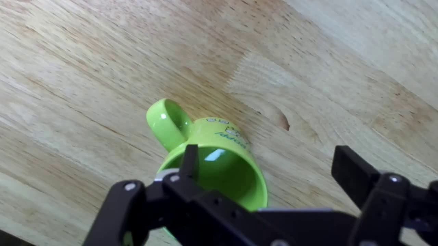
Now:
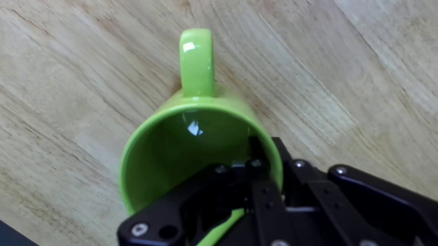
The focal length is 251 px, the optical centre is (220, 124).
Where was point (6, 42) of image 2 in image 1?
hidden
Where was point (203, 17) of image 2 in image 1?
[328, 140]
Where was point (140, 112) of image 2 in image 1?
hidden
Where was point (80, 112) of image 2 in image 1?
hidden
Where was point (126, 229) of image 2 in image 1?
on the gripper
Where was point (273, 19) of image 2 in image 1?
[385, 130]
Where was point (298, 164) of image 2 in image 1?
on the gripper
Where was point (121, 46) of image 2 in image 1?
[267, 174]
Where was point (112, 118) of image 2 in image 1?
hidden
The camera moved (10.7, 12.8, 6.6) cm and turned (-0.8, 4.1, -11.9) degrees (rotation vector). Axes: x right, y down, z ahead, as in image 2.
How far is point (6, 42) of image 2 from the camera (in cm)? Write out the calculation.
Same point in image 1: hidden, so can't triangulate
Depth by eye: about 21.6 cm
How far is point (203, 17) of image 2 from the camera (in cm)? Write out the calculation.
Same point in image 1: (328, 140)
Lens distortion: small
With the camera's turn undone = (328, 140) rotated by (0.8, -4.1, 11.9) degrees = (302, 156)
Shift in y = 156 - 17 = 139 px
Pixels from centre = 156 - 124 = 32 px
Depth = (focal length * move down - pixels from centre * move ahead) / shift = (251 * 12.8 - 32 * 6.6) / 139 = (3212.8 - 211.2) / 139 = 3001.6 / 139 = 21.6 cm
